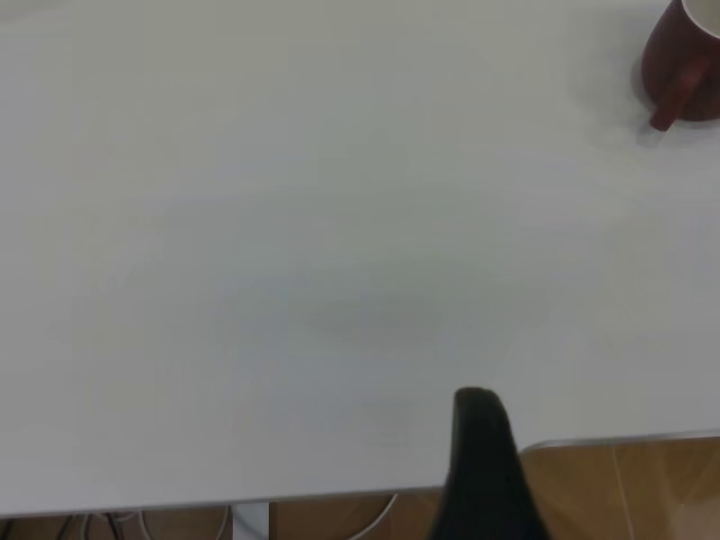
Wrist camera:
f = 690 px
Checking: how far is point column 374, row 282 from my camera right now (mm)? 505 mm
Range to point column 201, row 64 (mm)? 593 mm
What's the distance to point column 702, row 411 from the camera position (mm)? 462 mm
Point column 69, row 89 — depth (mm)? 585 mm
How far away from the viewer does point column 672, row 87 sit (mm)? 507 mm
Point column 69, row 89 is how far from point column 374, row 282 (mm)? 313 mm
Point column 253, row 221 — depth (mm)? 529 mm
